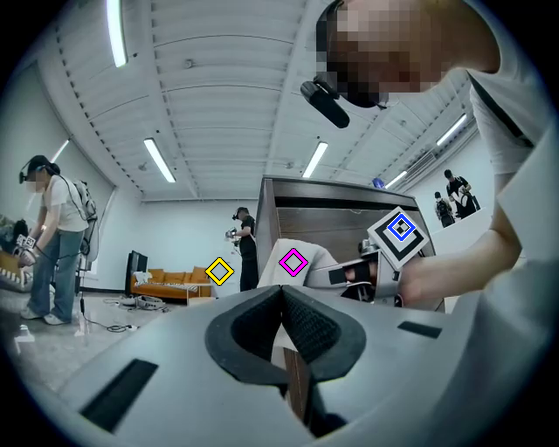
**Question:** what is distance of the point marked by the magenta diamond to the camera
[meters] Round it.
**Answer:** about 0.2 meters

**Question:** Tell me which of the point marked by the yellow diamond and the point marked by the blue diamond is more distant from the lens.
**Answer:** the point marked by the yellow diamond

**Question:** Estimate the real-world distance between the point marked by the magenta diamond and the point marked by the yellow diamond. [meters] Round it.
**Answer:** about 3.4 meters

